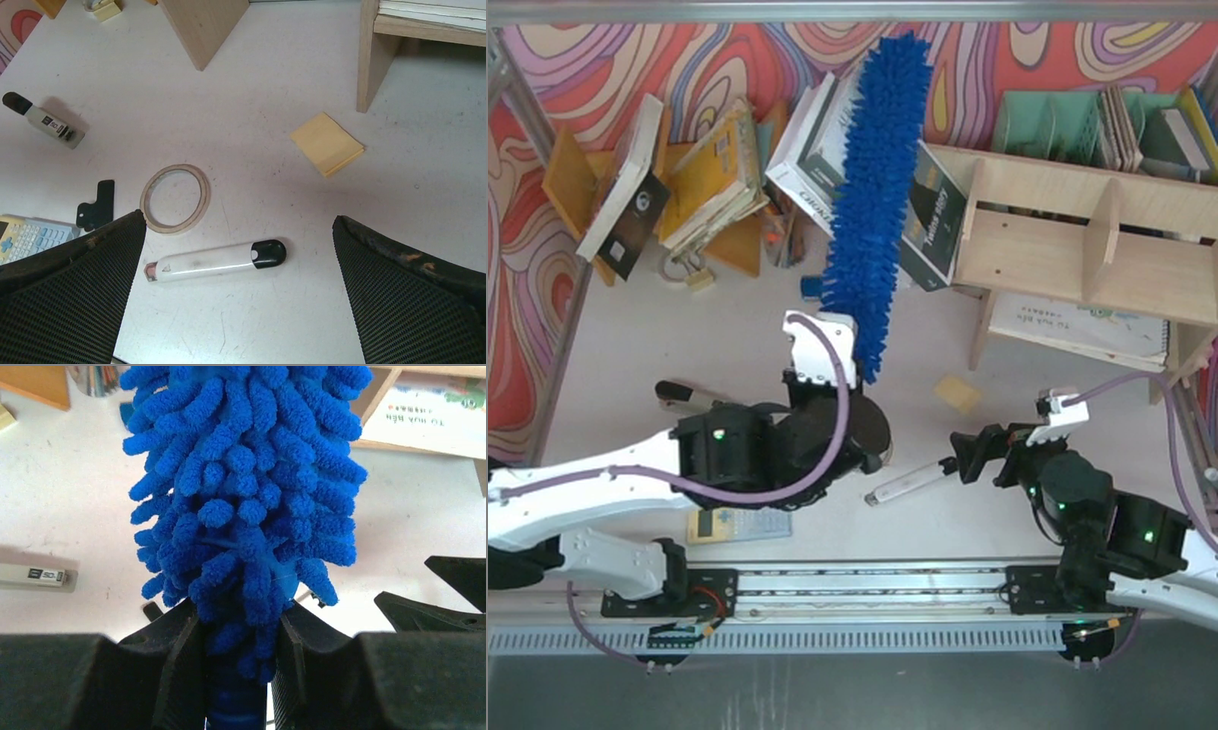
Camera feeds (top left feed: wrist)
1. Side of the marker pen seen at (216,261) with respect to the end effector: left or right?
left
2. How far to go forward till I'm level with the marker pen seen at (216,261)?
0.057 metres
